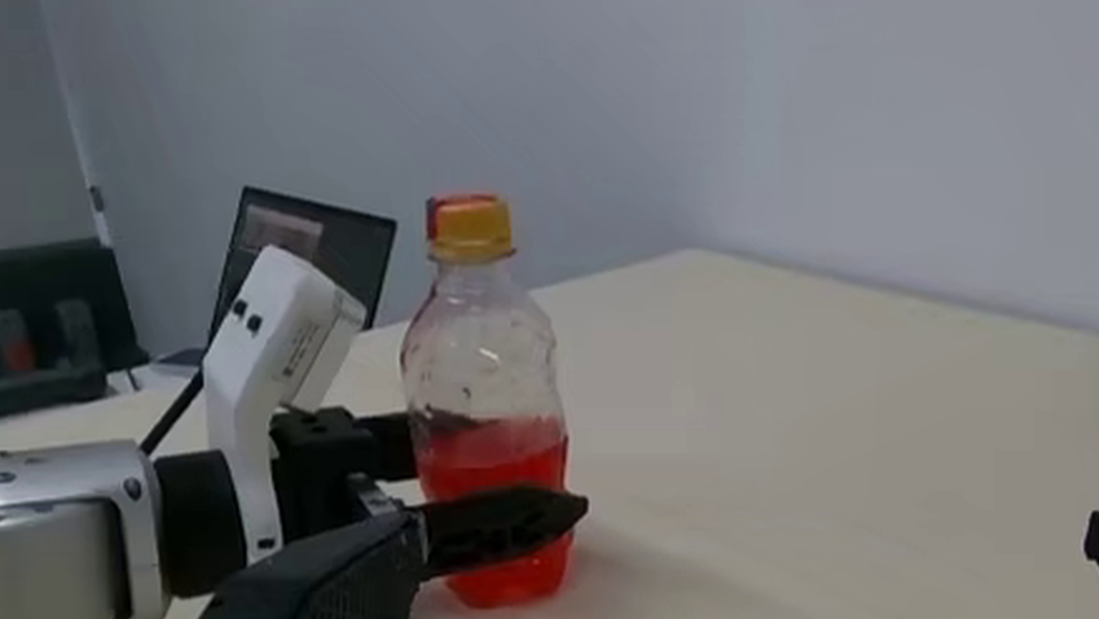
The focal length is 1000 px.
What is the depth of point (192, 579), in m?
0.32
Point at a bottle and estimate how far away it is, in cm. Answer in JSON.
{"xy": [479, 348], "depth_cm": 35.3}
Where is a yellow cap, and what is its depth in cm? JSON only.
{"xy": [466, 225], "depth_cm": 34.6}
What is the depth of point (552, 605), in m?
0.40
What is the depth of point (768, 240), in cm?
86.8
